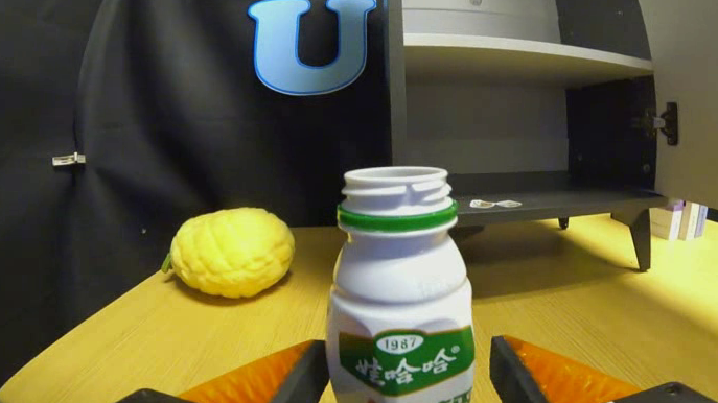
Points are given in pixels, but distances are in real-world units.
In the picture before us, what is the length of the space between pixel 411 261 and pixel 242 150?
0.69 metres

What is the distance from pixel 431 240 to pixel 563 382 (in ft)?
0.26

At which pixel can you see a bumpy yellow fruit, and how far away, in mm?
(231, 253), 375 mm

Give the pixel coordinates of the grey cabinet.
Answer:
(512, 52)

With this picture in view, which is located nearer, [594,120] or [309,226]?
[594,120]

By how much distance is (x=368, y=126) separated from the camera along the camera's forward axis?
2.323 ft

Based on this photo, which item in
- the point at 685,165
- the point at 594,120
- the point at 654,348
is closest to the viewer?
the point at 654,348

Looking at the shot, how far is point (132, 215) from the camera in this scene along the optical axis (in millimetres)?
717

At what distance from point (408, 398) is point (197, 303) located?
1.220ft

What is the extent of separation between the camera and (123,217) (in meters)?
0.70

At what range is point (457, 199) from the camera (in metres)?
0.36

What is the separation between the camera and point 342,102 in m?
0.70

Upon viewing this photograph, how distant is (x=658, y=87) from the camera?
10.47 inches

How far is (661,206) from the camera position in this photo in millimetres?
281

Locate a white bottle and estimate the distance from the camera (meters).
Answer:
[399,339], 0.095 meters

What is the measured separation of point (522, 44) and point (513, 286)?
1.059 ft

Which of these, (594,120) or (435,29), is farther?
(435,29)

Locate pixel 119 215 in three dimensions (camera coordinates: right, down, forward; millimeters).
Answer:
(-617, 48, 696)

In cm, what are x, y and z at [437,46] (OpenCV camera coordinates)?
(7.0, -16.5, 27.6)

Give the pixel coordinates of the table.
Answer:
(678,308)

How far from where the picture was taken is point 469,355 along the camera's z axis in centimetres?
10.3
